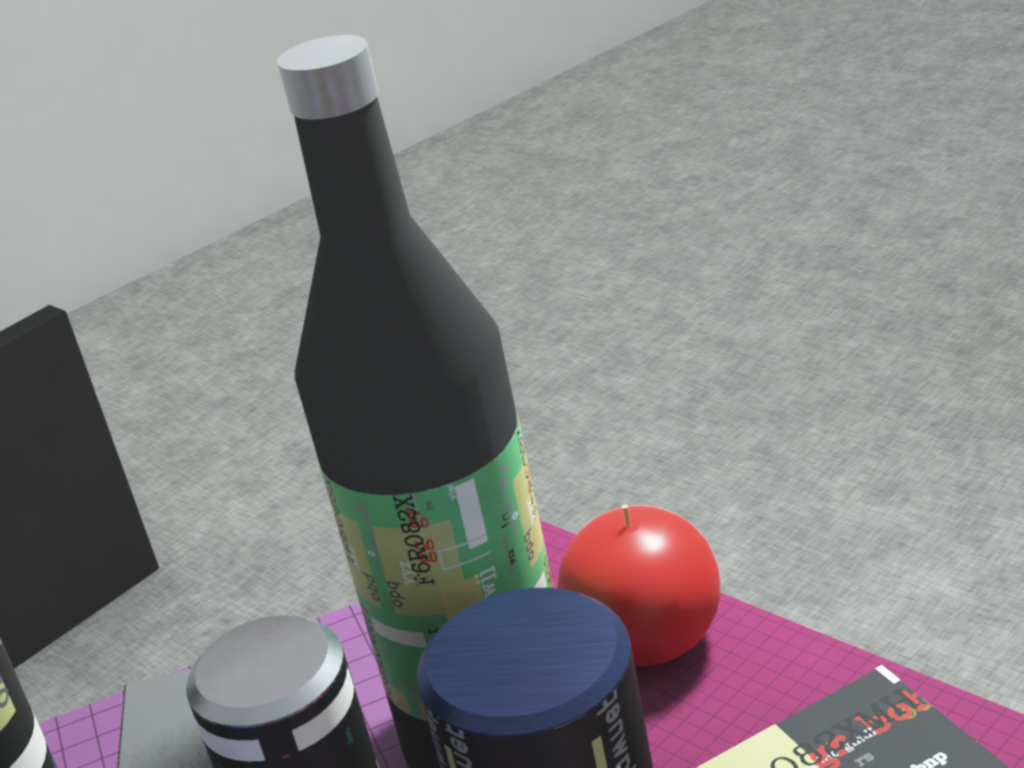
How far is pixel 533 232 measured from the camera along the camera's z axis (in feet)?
10.113

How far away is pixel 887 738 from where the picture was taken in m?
0.606

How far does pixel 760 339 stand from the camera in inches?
102.54

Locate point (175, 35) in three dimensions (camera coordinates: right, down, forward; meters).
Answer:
(-0.641, -0.664, 3.117)

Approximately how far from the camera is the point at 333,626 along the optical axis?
76.6 cm

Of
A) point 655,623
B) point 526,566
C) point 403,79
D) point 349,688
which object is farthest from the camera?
point 403,79

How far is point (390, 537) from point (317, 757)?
90mm

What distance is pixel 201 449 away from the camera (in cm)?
262.3

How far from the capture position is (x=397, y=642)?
0.622m

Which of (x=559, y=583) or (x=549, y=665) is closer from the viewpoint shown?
(x=549, y=665)

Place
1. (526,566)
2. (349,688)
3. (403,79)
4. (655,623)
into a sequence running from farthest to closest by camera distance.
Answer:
1. (403,79)
2. (655,623)
3. (526,566)
4. (349,688)

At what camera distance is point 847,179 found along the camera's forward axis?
3.036 metres

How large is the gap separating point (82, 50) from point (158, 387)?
668 mm

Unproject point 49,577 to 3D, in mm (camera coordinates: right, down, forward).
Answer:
(-627, 262, 2220)

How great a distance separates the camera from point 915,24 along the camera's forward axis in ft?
11.925

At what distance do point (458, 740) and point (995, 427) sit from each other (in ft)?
6.174

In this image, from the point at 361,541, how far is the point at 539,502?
1737mm

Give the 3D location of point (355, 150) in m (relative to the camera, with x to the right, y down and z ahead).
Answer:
(-0.051, -0.077, 0.537)

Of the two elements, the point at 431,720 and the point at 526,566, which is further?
the point at 526,566

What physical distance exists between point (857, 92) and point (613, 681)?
299.3 cm

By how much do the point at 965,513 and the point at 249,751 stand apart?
1750 mm

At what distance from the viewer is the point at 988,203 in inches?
112.50

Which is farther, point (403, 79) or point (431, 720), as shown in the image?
point (403, 79)
